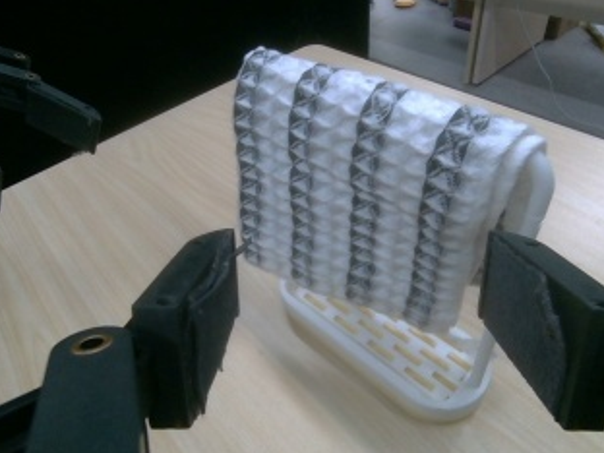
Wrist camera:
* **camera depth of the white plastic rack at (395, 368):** 11 in
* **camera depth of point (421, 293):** 8 in
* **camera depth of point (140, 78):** 44 in
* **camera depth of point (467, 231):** 6 in
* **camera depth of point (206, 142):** 21 in
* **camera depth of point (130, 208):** 18 in
